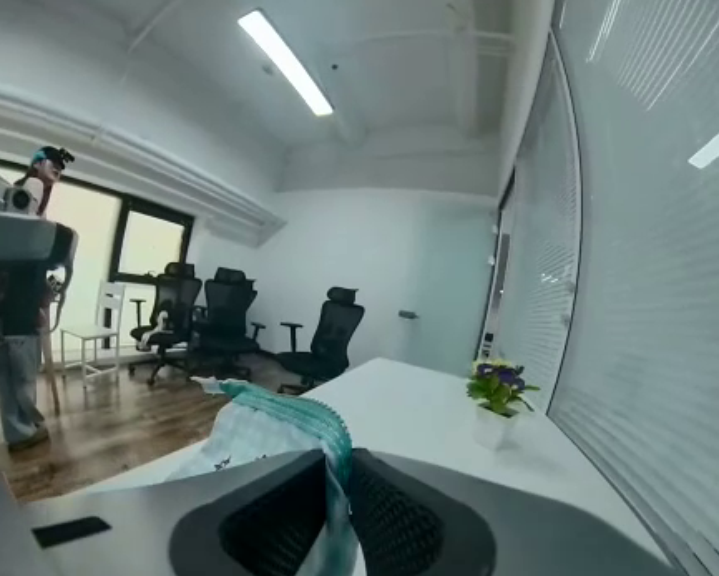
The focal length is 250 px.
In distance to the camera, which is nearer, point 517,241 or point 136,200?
point 517,241

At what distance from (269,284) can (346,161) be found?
2046 millimetres

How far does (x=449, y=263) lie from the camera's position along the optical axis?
8.968 ft

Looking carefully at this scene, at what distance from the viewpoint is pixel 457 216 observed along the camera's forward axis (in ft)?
9.123

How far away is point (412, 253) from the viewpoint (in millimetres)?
2886

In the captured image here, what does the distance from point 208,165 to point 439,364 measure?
3.562m

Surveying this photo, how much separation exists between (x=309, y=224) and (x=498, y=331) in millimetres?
2717

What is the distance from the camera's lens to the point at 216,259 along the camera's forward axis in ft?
10.173

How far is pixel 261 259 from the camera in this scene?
364.3 centimetres

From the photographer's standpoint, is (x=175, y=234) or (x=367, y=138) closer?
(x=175, y=234)

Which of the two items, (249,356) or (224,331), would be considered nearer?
(224,331)

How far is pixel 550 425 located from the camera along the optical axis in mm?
506

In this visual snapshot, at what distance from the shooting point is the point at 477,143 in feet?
9.353

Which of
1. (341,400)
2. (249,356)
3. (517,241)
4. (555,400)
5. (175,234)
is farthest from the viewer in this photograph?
(249,356)

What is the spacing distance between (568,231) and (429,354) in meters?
2.144

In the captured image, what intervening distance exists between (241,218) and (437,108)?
2887 millimetres

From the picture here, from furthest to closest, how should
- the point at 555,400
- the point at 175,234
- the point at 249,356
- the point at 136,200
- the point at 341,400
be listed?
the point at 249,356 → the point at 175,234 → the point at 136,200 → the point at 555,400 → the point at 341,400

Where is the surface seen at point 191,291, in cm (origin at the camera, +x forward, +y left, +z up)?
(233.9, 176.5, 1.1)

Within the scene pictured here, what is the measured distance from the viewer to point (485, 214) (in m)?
2.680

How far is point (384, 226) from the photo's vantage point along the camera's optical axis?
10.003ft

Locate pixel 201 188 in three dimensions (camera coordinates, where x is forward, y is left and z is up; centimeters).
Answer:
(244.2, 170.8, 115.6)

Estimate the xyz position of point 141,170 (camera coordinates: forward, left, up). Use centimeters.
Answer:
(195.9, 214.6, 128.5)

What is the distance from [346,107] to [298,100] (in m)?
0.595
